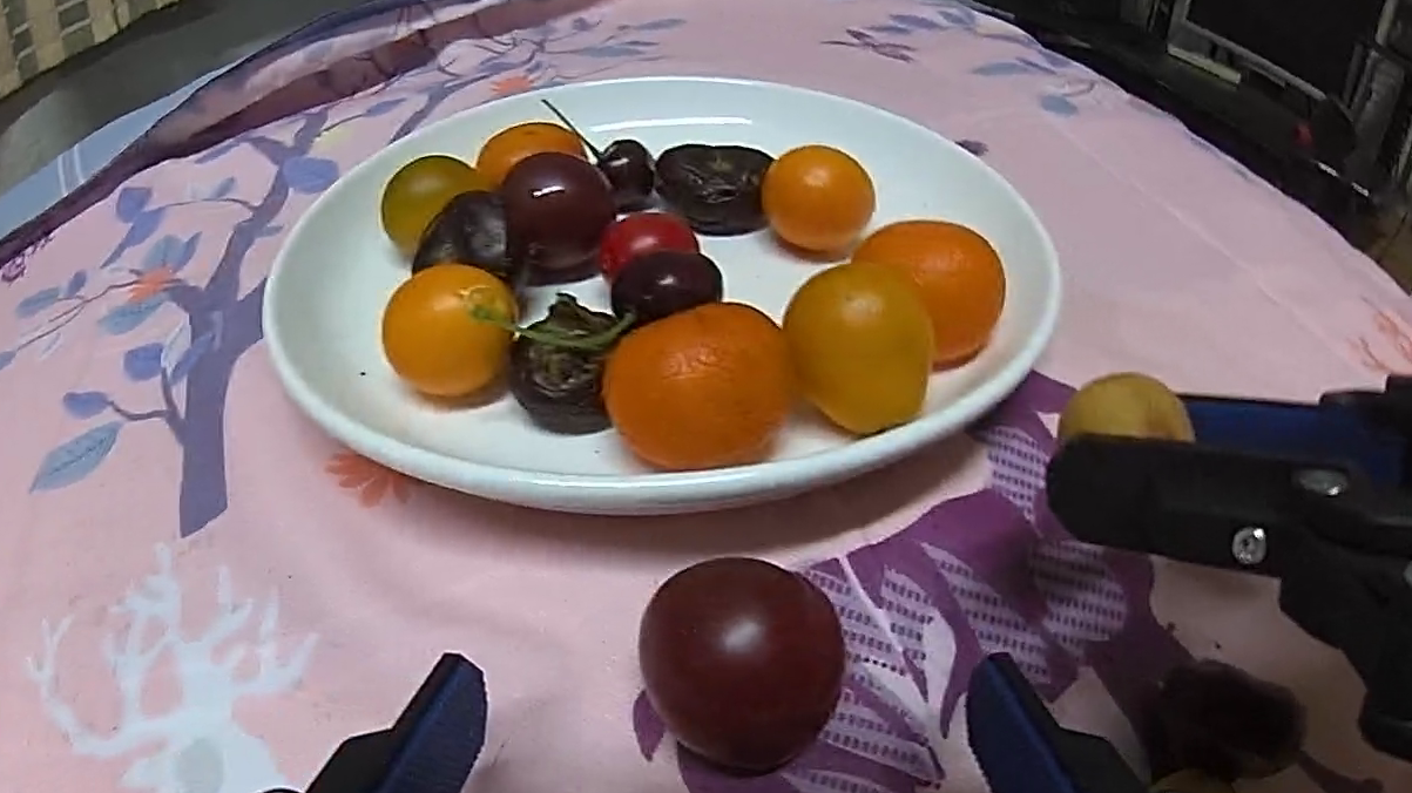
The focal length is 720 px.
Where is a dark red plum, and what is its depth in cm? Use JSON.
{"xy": [741, 663], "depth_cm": 11.9}
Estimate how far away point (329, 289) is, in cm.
20.6
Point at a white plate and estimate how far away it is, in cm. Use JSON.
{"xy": [1031, 246], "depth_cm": 21.2}
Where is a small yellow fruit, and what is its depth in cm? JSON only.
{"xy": [1128, 407], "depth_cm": 10.8}
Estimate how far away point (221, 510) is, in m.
0.169
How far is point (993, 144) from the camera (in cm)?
32.5
